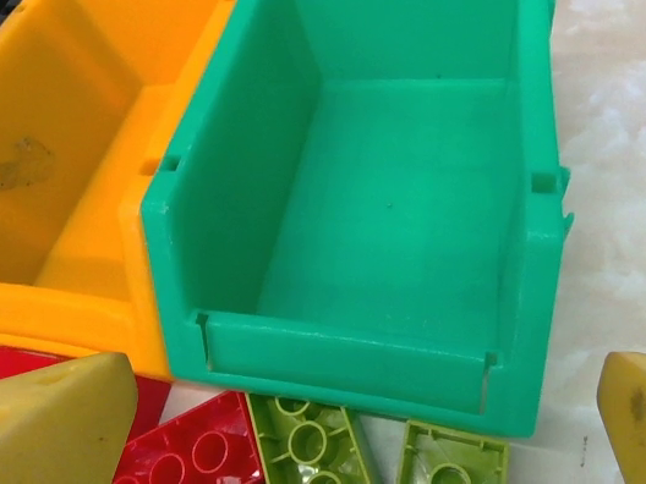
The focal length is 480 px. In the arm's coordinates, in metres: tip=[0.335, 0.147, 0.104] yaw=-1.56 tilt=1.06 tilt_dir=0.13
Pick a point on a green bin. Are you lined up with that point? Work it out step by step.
Green bin: at (340, 368)
Going straight down, the gripper lands at: (415, 432)
Offset right in the image ≈ -0.020 m
Offset up in the image ≈ 0.016 m
Image right, in the arm's axes = (cos(yaw), sin(yaw)) = (cos(-1.56), sin(-1.56)) = (0.011, -1.000)
Image up, in the arm's axes = (-sin(yaw), cos(yaw)) = (1.000, 0.011)
Move = offset right * image right + offset up * image up = -0.020 * (0.011, -1.000) + 0.016 * (1.000, 0.011) = (0.016, 0.020) m
New position = tip + move = (0.335, 0.147) + (0.016, 0.020) = (0.351, 0.167) m
Length of the move = sqrt(0.016^2 + 0.020^2) = 0.026 m
Lined up (within 0.02 m)? 0.026 >= 0.02, so no
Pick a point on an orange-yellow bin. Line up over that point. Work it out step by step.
Orange-yellow bin: at (58, 306)
Going straight down, the gripper lands at: (415, 432)
Offset right in the image ≈ -0.132 m
Offset up in the image ≈ 0.045 m
Image right, in the arm's axes = (cos(yaw), sin(yaw)) = (cos(-1.56), sin(-1.56)) = (0.011, -1.000)
Image up, in the arm's axes = (-sin(yaw), cos(yaw)) = (1.000, 0.011)
Move = offset right * image right + offset up * image up = -0.132 * (0.011, -1.000) + 0.045 * (1.000, 0.011) = (0.044, 0.132) m
New position = tip + move = (0.335, 0.147) + (0.044, 0.132) = (0.379, 0.279) m
Length of the move = sqrt(0.044^2 + 0.132^2) = 0.139 m
Lined up before moving (within 0.02 m)? 0.139 >= 0.02, so no
